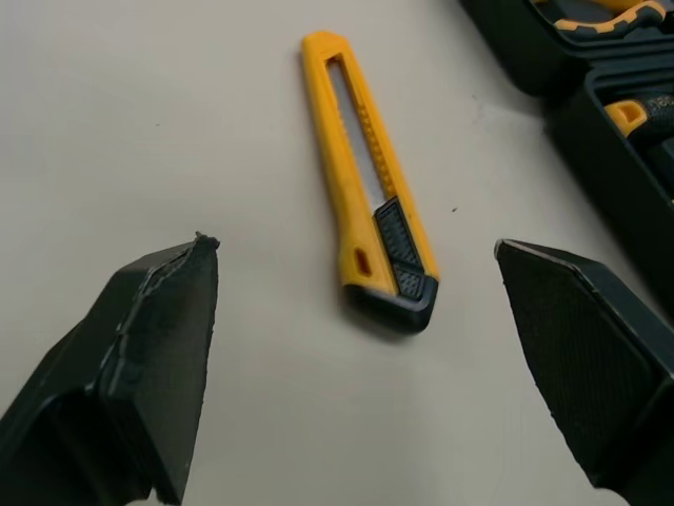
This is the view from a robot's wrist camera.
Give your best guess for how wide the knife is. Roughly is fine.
0.03 m.
